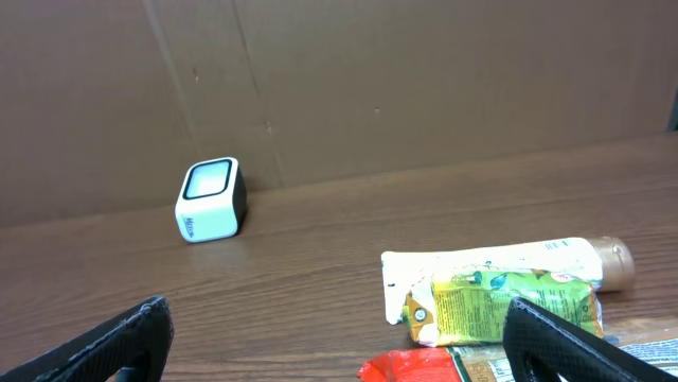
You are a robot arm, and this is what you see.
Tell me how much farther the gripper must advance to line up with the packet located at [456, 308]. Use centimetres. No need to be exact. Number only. 13
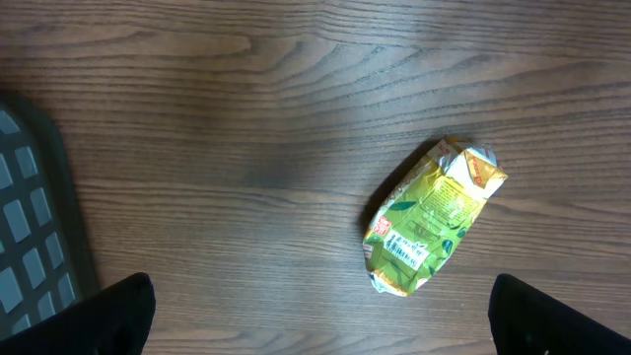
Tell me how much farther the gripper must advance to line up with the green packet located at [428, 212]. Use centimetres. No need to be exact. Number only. 14
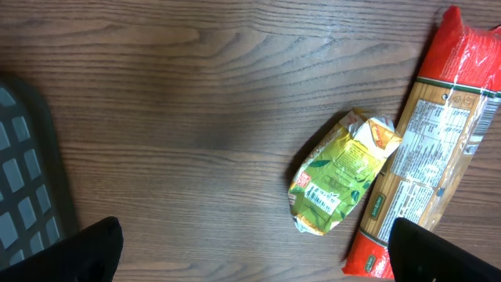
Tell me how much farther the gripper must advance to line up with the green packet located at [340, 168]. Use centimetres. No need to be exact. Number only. 14
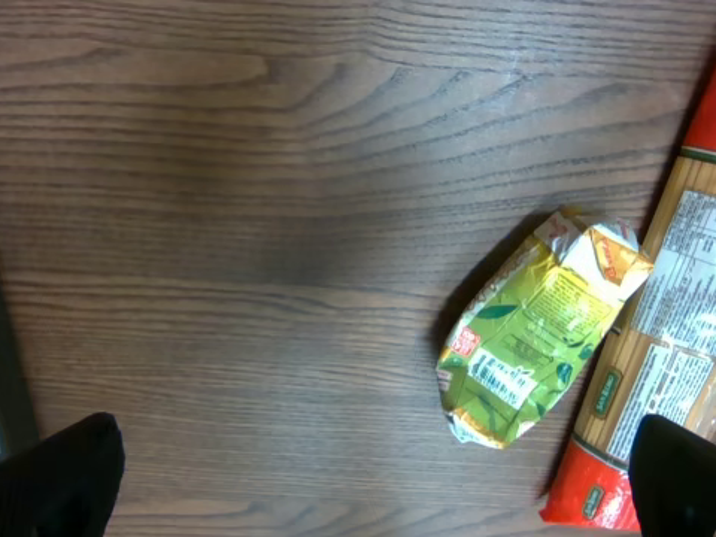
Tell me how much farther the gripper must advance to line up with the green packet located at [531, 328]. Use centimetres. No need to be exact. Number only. 14
